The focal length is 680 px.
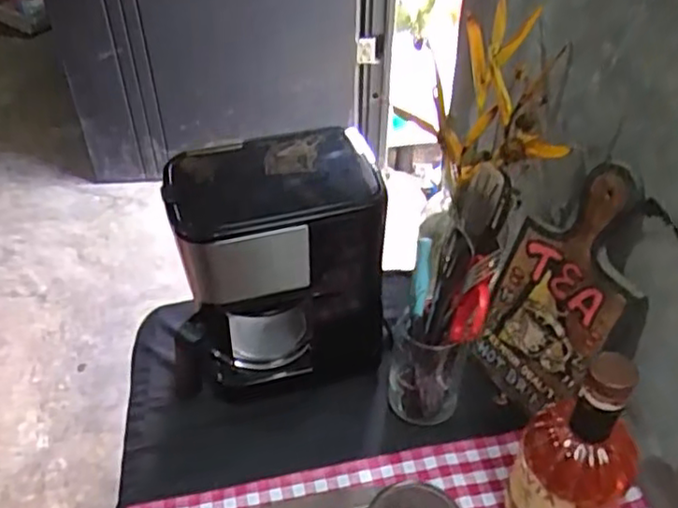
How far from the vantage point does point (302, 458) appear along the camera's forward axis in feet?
2.265

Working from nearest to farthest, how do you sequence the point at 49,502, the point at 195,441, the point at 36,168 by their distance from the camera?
the point at 195,441 → the point at 49,502 → the point at 36,168

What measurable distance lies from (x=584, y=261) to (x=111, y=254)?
147.0 cm

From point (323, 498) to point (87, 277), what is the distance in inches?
51.23

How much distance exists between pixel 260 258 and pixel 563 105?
0.359 meters

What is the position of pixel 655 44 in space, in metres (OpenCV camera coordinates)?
(0.257, -0.170, 0.549)

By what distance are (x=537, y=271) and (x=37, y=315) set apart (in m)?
1.345

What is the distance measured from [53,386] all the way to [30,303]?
25.0 cm

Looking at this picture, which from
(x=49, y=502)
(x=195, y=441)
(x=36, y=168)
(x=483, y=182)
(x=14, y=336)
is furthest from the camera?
(x=36, y=168)

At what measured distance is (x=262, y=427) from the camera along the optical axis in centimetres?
71.7

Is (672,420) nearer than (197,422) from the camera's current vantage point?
Yes

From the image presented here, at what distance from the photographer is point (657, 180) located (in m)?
0.564

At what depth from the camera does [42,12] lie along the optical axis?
220.6 cm

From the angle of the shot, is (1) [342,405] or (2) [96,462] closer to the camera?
(1) [342,405]

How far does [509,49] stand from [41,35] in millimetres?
2008

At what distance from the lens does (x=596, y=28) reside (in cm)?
64.7

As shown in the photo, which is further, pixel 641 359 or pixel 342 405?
pixel 342 405

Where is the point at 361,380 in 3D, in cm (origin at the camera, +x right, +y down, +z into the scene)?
(2.5, 14.0, 74.9)

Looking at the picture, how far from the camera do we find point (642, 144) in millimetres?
579

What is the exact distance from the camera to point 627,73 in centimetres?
59.4

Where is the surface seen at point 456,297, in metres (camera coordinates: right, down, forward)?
(0.106, 0.039, 0.609)

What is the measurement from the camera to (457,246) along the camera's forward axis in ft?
2.014

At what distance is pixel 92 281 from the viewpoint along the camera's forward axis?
1.758m
